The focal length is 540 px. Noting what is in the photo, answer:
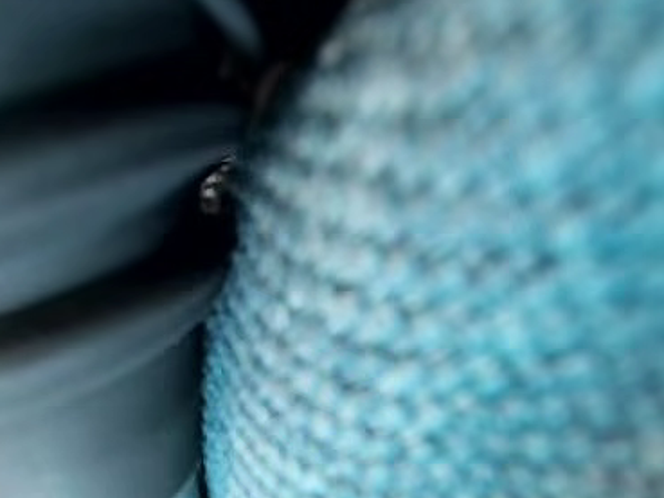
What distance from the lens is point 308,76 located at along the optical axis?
0.058 metres

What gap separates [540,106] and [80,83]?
0.123 ft

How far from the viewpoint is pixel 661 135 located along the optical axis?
0.129ft

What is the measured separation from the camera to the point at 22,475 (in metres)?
0.056

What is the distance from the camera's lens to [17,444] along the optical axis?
54mm

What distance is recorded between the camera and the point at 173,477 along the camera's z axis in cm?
6.4

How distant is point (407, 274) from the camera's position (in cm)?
5.0

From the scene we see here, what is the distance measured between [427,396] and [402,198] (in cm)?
1.8

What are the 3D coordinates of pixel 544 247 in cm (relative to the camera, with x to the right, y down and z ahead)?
(1.6, 0.0, 4.4)

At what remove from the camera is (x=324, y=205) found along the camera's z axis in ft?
0.179

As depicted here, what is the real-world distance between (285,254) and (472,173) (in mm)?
20

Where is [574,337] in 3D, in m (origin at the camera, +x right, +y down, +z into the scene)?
(0.018, 0.007, 0.042)

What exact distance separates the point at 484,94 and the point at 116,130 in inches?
1.25

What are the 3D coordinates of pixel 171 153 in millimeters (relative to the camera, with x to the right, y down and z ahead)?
(-16, -9, 56)

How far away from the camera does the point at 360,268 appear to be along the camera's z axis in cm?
5.2

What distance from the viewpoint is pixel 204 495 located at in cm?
6.7

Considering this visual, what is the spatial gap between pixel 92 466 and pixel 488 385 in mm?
45
